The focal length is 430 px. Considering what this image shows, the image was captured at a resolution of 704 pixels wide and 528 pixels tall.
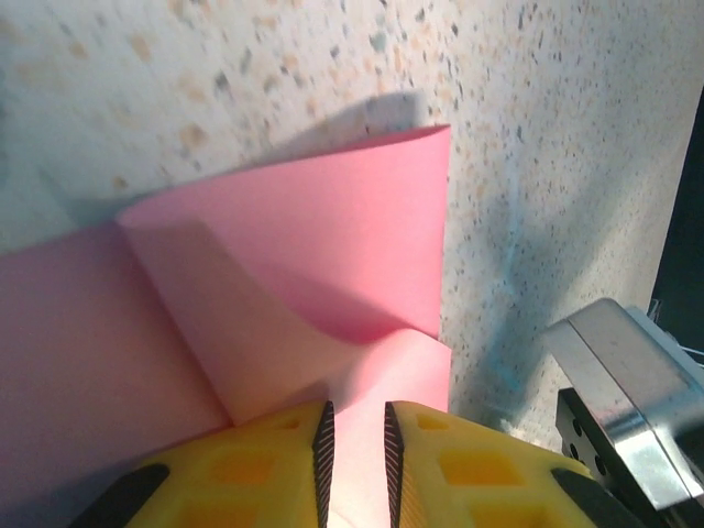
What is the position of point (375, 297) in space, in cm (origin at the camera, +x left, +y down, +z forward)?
(-0.5, 0.8, 9.9)

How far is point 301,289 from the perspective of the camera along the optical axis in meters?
0.084

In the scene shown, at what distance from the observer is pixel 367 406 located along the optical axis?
109 mm

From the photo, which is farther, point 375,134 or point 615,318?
point 615,318

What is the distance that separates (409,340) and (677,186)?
17.79 inches

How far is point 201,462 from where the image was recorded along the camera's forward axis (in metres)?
0.064

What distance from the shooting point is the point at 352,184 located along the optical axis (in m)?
0.085

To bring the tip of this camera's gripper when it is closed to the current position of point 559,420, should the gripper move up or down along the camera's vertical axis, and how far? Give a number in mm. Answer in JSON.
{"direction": "down", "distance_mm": 33}

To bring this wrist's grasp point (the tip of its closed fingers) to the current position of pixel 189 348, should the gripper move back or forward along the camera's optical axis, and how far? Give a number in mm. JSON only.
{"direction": "back", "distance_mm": 24}

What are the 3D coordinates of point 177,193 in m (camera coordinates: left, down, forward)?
(0.025, -0.010, 0.061)

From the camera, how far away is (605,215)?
24.4 centimetres

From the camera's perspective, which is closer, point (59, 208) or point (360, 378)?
point (59, 208)

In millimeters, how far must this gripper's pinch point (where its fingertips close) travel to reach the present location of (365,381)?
14

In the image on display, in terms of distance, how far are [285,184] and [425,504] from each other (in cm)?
5.3

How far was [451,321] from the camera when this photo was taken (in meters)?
0.133

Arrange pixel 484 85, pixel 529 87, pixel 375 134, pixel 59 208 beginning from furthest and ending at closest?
pixel 529 87 > pixel 484 85 > pixel 375 134 > pixel 59 208

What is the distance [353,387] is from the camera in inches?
4.04

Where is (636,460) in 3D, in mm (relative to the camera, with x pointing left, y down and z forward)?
(-67, 47, 100)

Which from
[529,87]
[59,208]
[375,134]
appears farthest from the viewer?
[529,87]

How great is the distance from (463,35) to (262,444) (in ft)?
0.325

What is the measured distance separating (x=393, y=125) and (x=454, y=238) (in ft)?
0.141

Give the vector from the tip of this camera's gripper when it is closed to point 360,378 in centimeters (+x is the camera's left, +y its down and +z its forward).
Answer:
(-0.1, -0.6, 1.1)

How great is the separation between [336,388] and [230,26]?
0.074 m

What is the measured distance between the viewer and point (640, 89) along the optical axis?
0.770ft

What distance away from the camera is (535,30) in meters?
0.127

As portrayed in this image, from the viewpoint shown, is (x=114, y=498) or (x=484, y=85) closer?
(x=114, y=498)

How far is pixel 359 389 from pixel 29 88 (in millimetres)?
85
